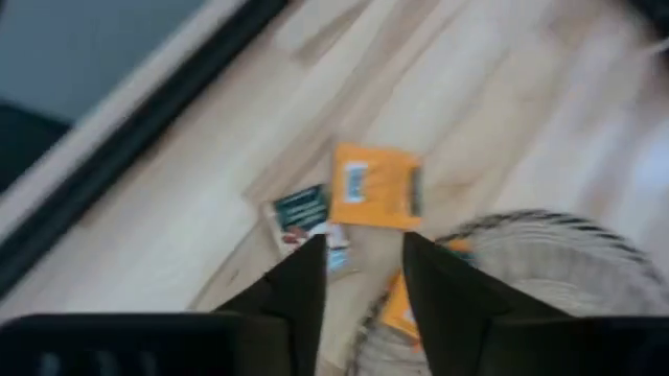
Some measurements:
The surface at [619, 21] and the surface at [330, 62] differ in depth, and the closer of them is the surface at [330, 62].
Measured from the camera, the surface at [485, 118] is 0.307 meters away.
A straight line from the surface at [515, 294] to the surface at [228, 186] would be 0.221 meters long.
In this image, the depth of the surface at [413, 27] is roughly 0.303 meters.
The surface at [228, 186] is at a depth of 0.253 meters.
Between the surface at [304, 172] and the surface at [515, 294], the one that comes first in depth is the surface at [515, 294].
